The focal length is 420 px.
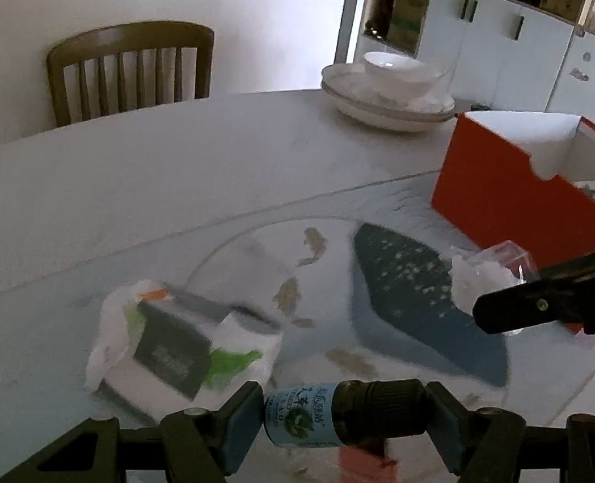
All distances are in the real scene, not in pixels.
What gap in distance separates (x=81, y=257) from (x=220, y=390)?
7.79 inches

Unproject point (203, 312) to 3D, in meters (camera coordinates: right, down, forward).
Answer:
(-0.054, 0.039, 0.238)

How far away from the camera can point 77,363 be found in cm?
24.8

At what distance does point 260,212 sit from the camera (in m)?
0.391

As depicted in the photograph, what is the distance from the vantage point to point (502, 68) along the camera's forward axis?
201.5 centimetres

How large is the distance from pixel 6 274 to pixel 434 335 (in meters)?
0.353

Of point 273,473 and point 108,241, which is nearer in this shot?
point 273,473

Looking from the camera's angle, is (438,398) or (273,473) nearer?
(438,398)

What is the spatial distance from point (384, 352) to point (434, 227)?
6.72 inches

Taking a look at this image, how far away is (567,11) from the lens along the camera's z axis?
1669mm

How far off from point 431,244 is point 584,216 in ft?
0.474

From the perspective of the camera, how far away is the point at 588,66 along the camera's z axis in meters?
1.568

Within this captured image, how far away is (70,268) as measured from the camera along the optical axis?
1.028 ft

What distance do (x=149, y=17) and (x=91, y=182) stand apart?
83.8 centimetres

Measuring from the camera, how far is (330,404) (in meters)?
0.133

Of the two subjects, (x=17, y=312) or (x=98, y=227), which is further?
(x=98, y=227)

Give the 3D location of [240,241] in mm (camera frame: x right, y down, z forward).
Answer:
(-48, -1, 357)

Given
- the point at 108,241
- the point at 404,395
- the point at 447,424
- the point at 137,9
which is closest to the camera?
the point at 447,424

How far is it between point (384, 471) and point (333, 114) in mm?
520

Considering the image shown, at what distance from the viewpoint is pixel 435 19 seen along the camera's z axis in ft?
7.564

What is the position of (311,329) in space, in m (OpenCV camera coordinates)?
(0.009, 0.060, 0.290)

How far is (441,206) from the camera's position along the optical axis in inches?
16.48

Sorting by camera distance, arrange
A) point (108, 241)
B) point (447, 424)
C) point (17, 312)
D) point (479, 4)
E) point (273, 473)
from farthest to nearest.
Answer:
1. point (479, 4)
2. point (108, 241)
3. point (17, 312)
4. point (273, 473)
5. point (447, 424)
